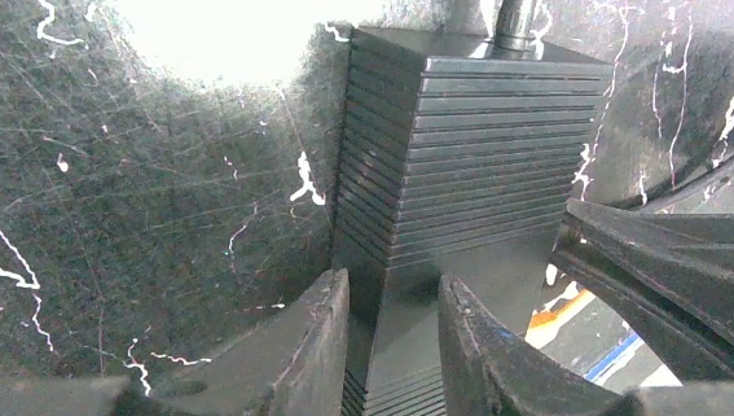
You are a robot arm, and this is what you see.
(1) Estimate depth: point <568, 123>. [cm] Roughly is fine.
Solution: ~15 cm
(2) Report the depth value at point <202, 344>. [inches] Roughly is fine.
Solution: ~6 in
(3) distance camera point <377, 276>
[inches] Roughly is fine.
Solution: ~6 in
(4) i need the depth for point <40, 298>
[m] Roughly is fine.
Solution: ~0.12 m
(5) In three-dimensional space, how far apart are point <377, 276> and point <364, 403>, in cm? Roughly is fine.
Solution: ~4 cm
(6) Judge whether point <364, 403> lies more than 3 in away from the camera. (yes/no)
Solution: yes
